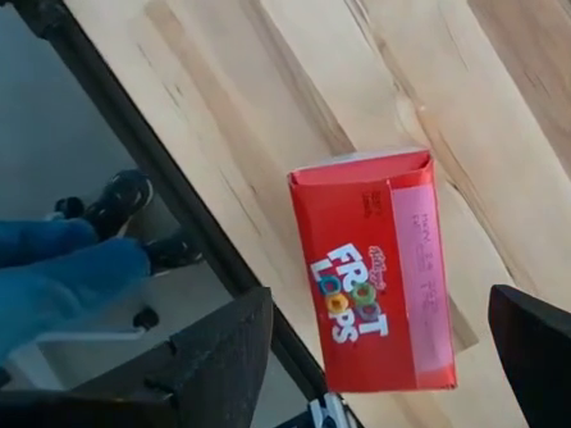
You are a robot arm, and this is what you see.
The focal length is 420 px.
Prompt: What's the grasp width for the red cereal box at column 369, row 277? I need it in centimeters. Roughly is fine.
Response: approximately 4 cm

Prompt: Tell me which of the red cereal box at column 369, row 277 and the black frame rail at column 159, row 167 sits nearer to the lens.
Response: the red cereal box

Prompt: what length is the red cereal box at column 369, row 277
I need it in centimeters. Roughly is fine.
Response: approximately 7 cm

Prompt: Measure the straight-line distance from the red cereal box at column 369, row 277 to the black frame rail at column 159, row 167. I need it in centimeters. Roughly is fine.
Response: approximately 19 cm

